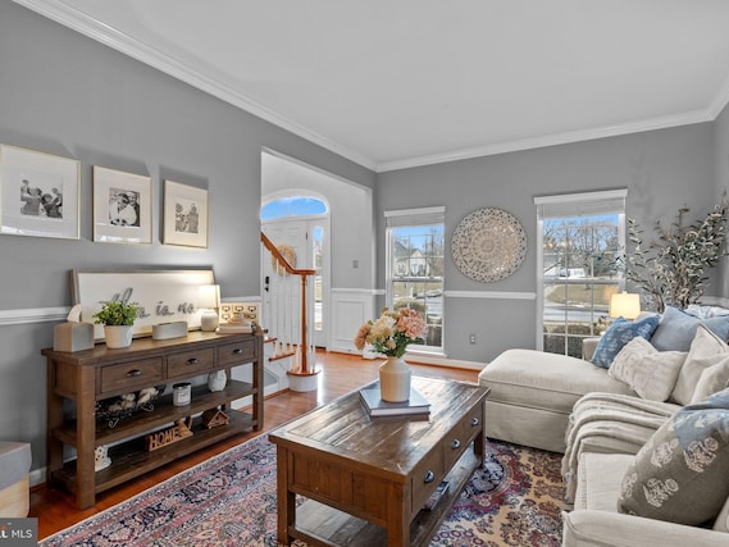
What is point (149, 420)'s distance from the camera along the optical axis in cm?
236

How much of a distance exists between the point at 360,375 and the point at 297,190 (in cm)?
316

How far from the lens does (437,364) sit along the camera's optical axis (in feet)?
17.2

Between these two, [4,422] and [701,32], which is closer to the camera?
[4,422]

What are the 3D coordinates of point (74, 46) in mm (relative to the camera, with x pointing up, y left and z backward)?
(1383, 1767, -2403)

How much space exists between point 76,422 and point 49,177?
1412 millimetres

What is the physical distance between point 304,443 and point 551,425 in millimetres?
1824

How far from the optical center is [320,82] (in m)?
3.24

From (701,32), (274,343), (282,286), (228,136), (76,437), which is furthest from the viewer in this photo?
(282,286)

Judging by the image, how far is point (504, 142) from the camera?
186 inches

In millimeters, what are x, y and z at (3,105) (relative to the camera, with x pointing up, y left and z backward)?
(898, 1934, -2102)

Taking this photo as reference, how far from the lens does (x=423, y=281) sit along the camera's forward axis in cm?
542

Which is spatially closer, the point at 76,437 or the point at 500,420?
the point at 76,437

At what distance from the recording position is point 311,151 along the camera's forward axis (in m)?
4.37

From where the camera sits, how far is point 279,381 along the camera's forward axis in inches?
158

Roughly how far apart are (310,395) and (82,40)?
3283mm

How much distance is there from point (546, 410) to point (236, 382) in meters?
2.32

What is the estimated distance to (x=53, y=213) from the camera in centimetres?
228

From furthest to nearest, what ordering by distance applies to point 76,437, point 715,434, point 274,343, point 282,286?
point 282,286 → point 274,343 → point 76,437 → point 715,434

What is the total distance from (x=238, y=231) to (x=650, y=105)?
393 cm

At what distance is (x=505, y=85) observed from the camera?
3293 mm

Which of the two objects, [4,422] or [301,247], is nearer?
[4,422]

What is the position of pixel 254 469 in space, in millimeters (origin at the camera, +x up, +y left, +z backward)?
(-1219, 687, -2466)
